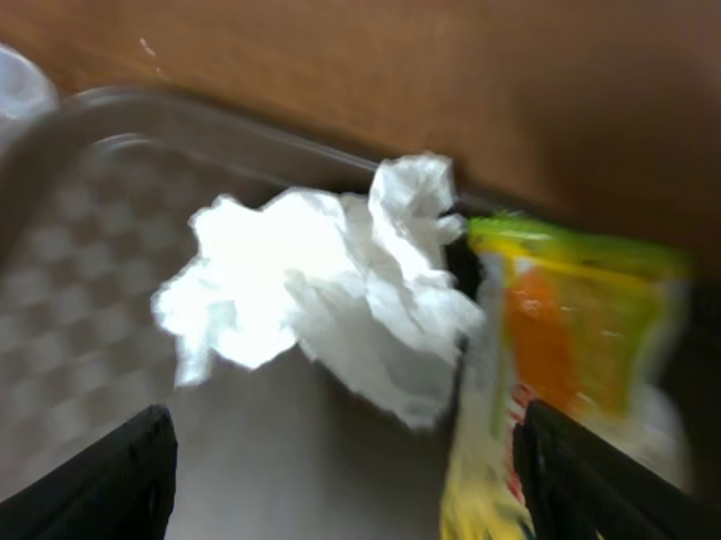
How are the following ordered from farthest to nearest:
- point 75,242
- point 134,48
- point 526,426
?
point 134,48, point 75,242, point 526,426

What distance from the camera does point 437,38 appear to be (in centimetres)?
18.9

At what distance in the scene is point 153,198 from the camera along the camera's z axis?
175 mm

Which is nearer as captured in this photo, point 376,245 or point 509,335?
point 376,245

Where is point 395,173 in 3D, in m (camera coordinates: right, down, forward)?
(0.009, -0.026, 0.131)

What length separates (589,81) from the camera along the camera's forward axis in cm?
18.2

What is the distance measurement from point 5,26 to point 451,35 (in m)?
0.188

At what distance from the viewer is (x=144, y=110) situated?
7.04 inches

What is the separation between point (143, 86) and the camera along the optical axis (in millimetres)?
186

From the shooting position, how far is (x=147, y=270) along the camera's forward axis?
16.9cm

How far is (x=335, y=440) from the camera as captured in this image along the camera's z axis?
0.502 feet

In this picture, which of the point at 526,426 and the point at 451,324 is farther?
the point at 451,324

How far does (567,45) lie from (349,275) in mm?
132

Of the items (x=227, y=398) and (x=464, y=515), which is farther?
(x=227, y=398)

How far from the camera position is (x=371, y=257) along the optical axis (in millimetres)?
123

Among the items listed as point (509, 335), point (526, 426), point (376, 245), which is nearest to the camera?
point (526, 426)

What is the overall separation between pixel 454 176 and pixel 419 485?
4.07 inches

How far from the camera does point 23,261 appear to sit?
0.561ft

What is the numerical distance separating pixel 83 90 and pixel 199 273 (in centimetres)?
10.6

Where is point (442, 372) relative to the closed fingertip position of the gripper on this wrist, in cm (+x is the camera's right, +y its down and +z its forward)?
(2.8, -0.5, 4.7)

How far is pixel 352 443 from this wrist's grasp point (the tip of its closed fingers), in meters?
0.061

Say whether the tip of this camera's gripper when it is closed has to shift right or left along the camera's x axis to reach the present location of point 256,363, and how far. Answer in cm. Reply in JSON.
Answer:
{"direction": "left", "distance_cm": 2.9}

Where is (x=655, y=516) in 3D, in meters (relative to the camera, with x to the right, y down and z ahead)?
(0.035, 0.029, 0.059)

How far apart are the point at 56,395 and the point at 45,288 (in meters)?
0.038

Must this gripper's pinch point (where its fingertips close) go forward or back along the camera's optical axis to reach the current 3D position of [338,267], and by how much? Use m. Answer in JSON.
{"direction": "forward", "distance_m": 0.032}

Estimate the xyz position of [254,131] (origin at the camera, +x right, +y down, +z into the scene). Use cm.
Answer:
(-3.9, -5.1, 17.8)
